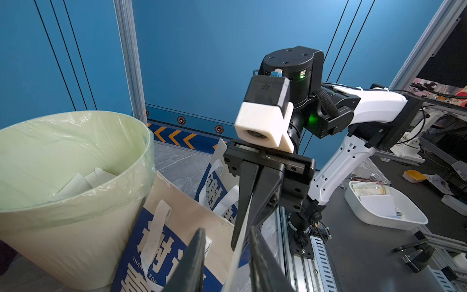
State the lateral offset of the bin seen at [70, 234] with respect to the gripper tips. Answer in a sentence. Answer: Lining my fingers up with the bin seen at [70, 234] takes a sideways move of 0.234 metres left.
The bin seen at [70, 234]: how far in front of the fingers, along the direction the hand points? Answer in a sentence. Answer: The forward distance from the fingertips along the tool axis to the bin seen at [70, 234] is 0.097 metres.
